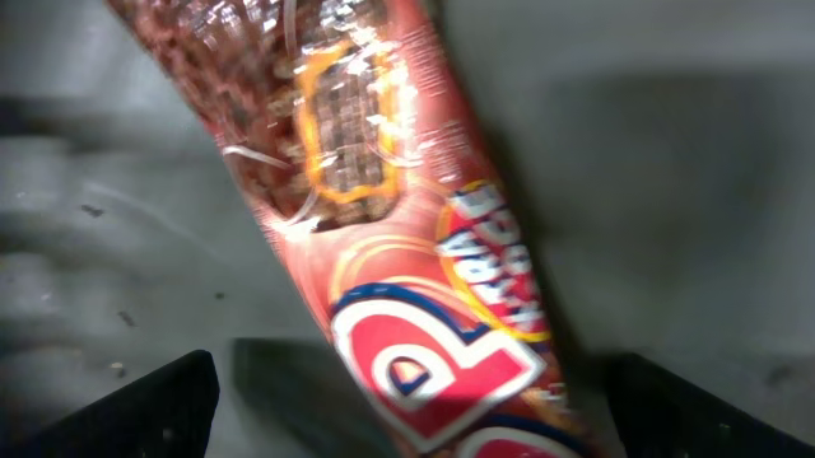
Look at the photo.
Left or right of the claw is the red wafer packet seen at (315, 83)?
left

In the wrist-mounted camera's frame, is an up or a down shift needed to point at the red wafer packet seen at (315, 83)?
up

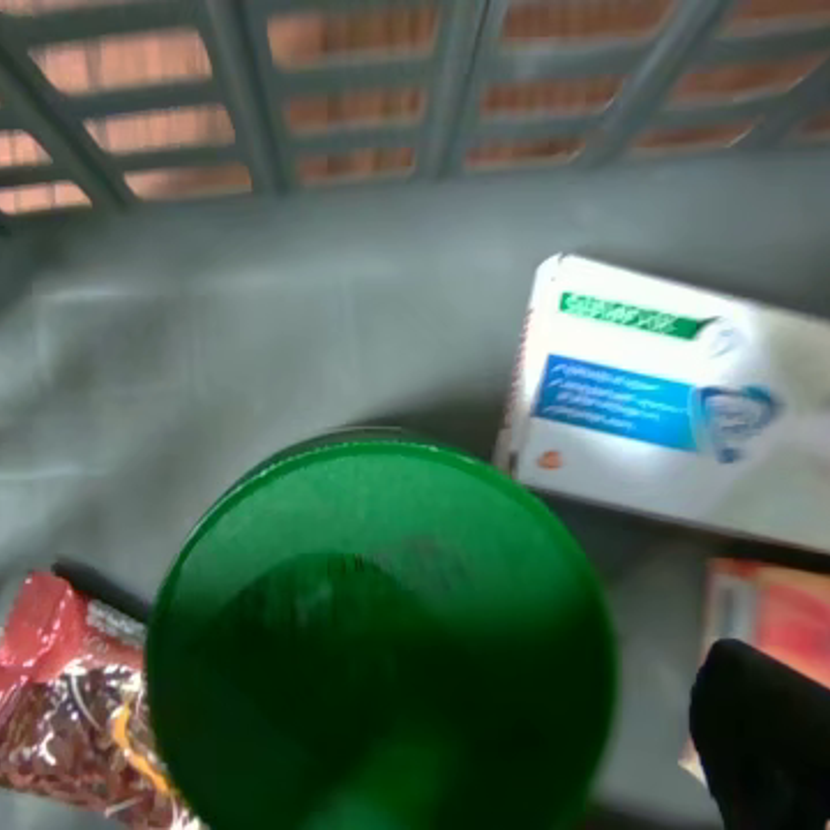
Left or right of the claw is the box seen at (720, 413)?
right

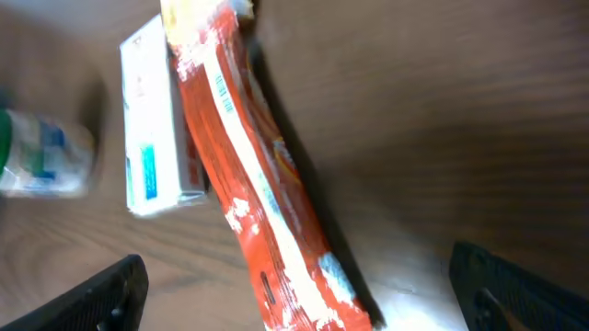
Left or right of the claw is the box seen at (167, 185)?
left

